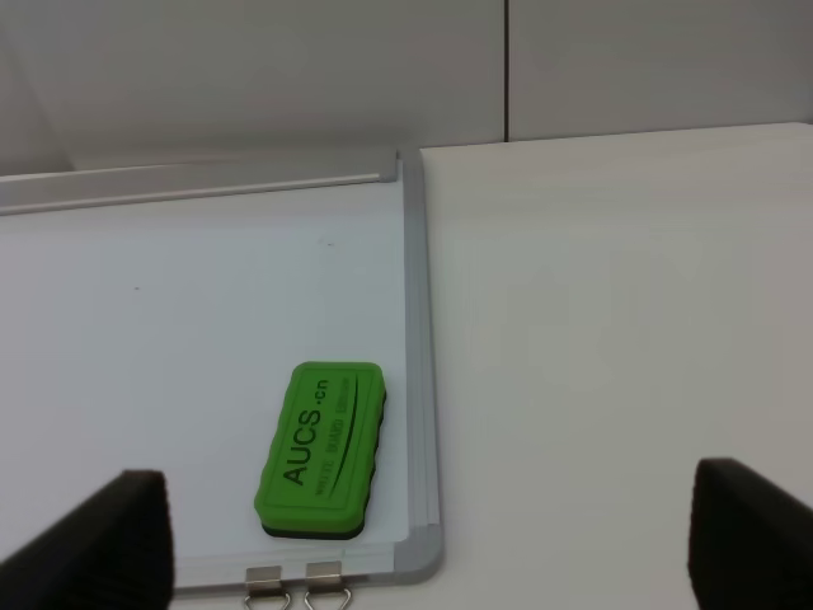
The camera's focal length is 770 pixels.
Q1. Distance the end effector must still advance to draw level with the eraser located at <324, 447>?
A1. 26.3 cm.

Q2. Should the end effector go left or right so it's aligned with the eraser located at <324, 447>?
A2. Left.

